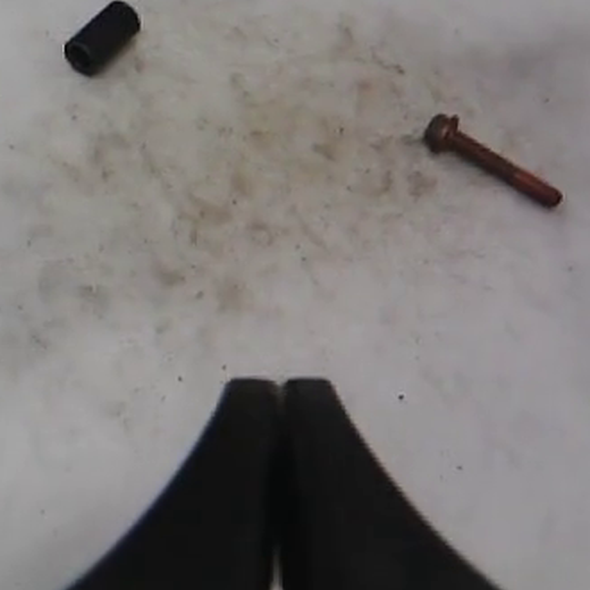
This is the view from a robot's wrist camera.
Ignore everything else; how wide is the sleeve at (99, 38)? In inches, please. 0.7 inches
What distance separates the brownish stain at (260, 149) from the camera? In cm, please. 39.9 centimeters
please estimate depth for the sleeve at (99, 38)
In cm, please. 38.4 centimeters
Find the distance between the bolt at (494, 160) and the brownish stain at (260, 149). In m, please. 0.117 meters
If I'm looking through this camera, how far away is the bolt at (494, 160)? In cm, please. 42.8 centimeters
